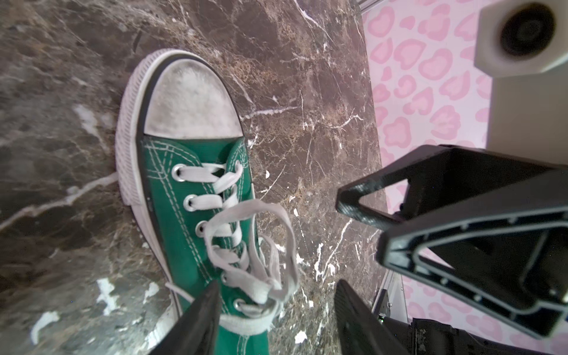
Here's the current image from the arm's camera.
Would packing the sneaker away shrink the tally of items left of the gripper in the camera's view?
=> yes
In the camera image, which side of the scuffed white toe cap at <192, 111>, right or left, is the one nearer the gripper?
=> right
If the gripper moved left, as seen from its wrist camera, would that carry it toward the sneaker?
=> yes
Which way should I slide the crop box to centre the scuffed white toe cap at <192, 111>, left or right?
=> left
